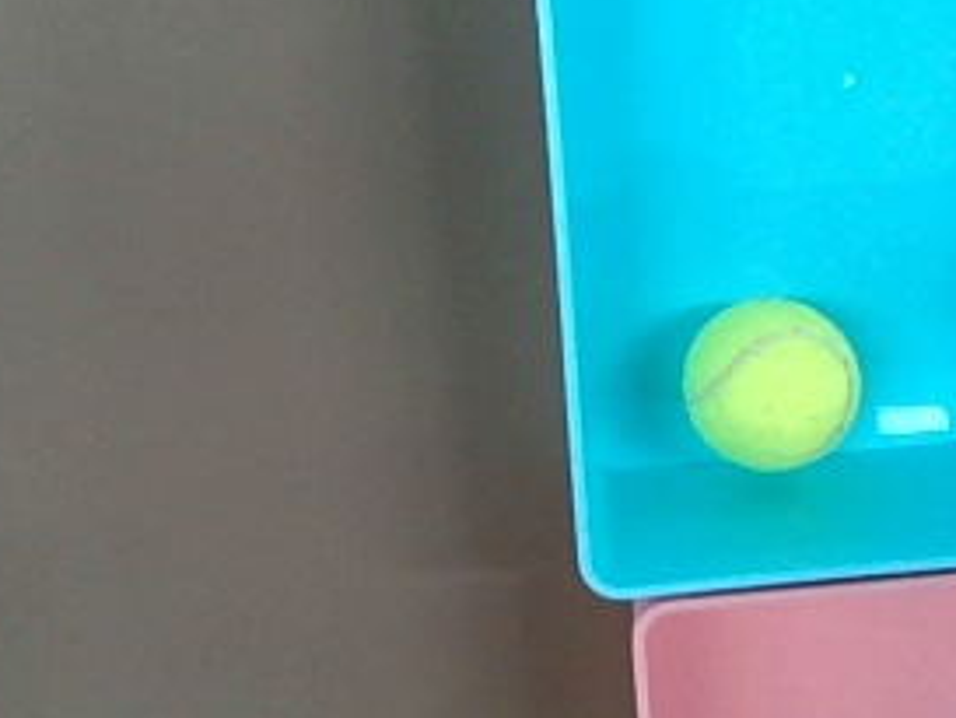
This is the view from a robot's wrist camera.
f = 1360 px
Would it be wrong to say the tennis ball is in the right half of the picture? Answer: no
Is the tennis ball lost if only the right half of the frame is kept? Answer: no
